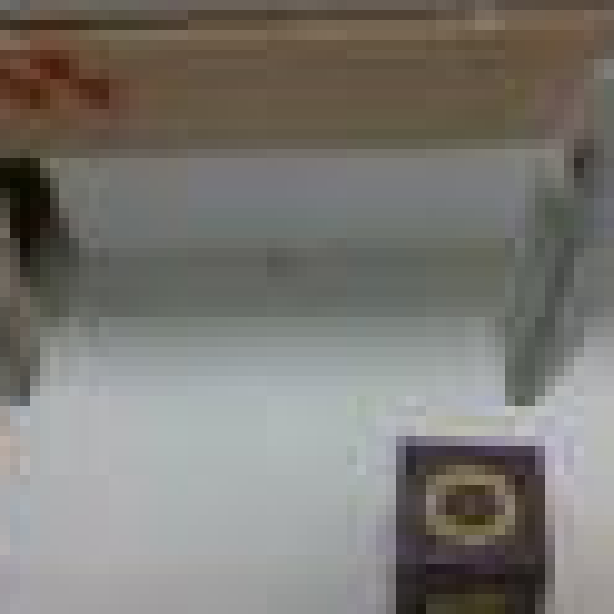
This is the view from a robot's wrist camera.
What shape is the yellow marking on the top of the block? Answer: A ring, like the letter O
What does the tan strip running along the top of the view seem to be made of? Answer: It looks like it is made of cardboard or wood.
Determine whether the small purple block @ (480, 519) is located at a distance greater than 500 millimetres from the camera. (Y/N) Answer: N
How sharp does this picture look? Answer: Blurry and low resolution
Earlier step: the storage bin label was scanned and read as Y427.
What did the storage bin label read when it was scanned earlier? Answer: The storage bin label read Y427.
